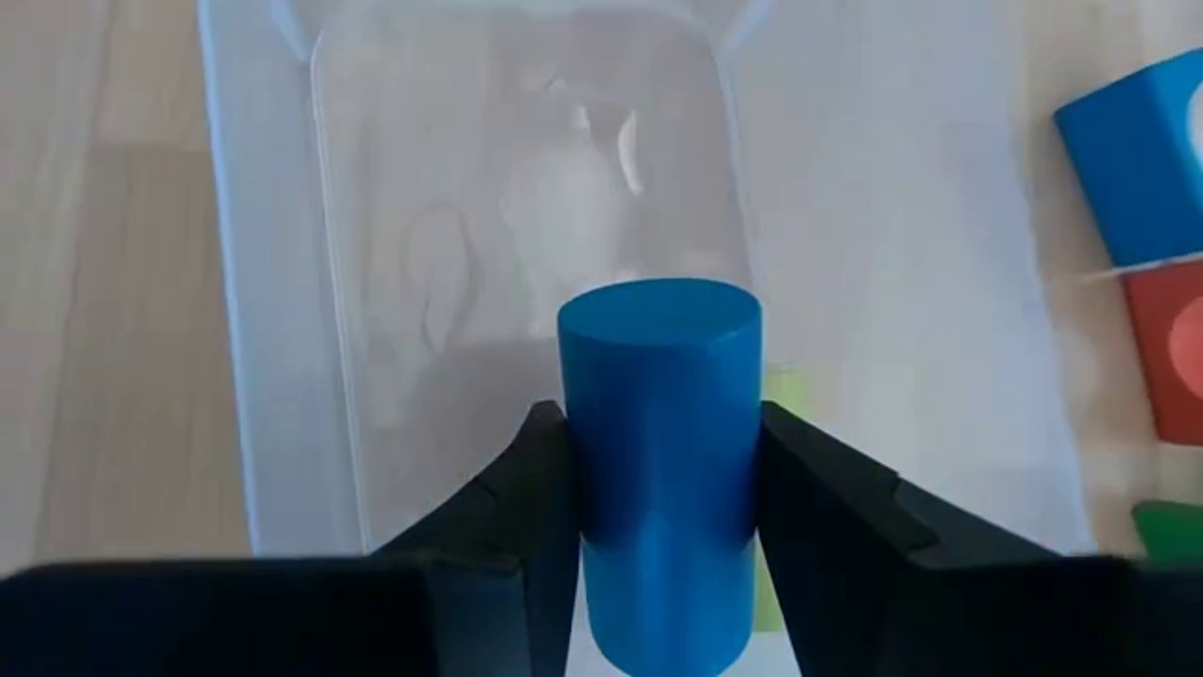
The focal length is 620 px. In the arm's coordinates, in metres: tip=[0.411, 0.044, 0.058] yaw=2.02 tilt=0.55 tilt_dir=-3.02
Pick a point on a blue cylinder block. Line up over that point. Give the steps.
Blue cylinder block: pixel (656, 407)
Where the gripper would land: (665, 443)
Gap right in the picture ~ -0.009 m
Gap up in the picture ~ 0.004 m
Picture right, in the arm's axes = (cos(yaw), sin(yaw)) = (cos(2.02), sin(2.02)) = (-0.434, 0.901)
Picture up, in the arm's axes = (-sin(yaw), cos(yaw)) = (-0.901, -0.434)
Move = gap right * picture right + gap up * picture up = -0.009 * (-0.434, 0.901) + 0.004 * (-0.901, -0.434) = (0.000, -0.010) m
Target = tip + move = (0.411, 0.044) + (0.000, -0.010) = (0.411, 0.034) m
Distance to move = sqrt(0.000**2 + (-0.010)**2) = 0.010 m
Lined up to begin with (within 0.02 m)? 0.010 < 0.02, so yes
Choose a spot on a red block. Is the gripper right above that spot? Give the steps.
Red block: pixel (1173, 348)
Where the gripper would land: (665, 443)
Gap right in the picture ~ 0.191 m
Gap up in the picture ~ 0.030 m
Picture right, in the arm's axes = (cos(yaw), sin(yaw)) = (cos(2.02), sin(2.02)) = (-0.434, 0.901)
Picture up, in the arm's axes = (-sin(yaw), cos(yaw)) = (-0.901, -0.434)
Move = gap right * picture right + gap up * picture up = 0.191 * (-0.434, 0.901) + 0.030 * (-0.901, -0.434) = (-0.110, 0.159) m
Target = tip + move = (0.411, 0.044) + (-0.110, 0.159) = (0.301, 0.203) m
Distance to move = sqrt((-0.110)**2 + 0.159**2) = 0.193 m
Lined up (within 0.02 m)? 0.193 >= 0.02, so no
